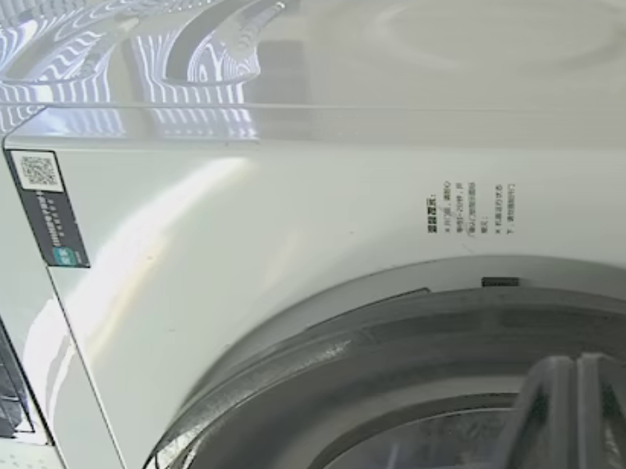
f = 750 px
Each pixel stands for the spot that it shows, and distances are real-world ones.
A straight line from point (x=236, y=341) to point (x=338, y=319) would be eight centimetres long.
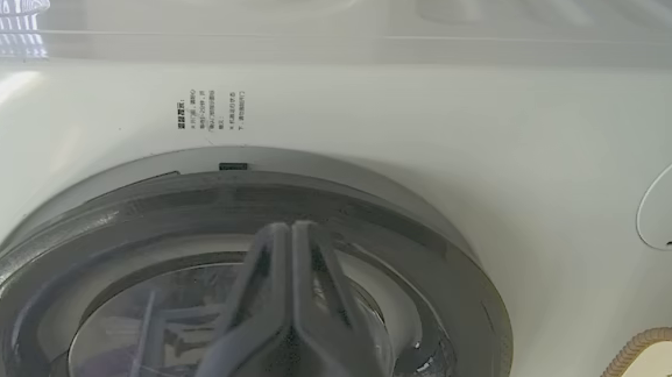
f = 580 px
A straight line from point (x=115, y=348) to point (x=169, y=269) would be twelve centimetres long.
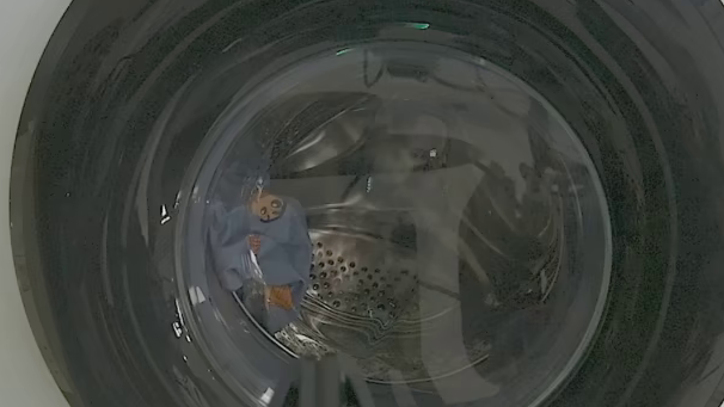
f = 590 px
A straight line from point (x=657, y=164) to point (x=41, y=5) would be thirty-six centimetres long.
